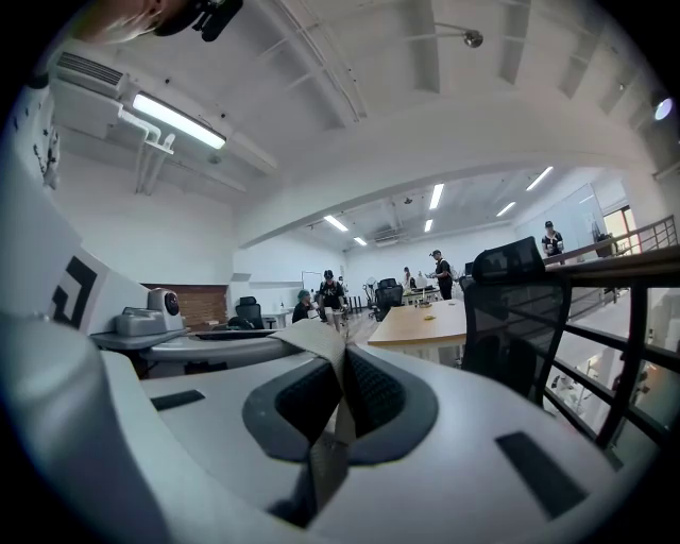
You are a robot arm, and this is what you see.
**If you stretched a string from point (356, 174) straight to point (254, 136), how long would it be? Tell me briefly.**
The real-world distance between point (356, 174) and point (254, 136) is approximately 1.77 meters.

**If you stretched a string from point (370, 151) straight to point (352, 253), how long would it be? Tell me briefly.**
The real-world distance between point (370, 151) and point (352, 253) is approximately 4.69 meters.

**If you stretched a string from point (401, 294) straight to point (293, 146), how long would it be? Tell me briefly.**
The real-world distance between point (401, 294) and point (293, 146) is approximately 3.26 meters.

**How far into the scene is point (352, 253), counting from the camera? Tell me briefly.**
The distance between the lens and point (352, 253) is 6.45 meters.

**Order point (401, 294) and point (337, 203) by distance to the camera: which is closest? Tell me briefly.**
Comparing point (401, 294) with point (337, 203), the nearer to the camera is point (337, 203).

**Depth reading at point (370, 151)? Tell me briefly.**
Measured from the camera, point (370, 151) is 1.86 meters away.

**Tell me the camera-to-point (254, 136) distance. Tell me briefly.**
From the viewpoint of this photo, point (254, 136) is 1.91 meters away.

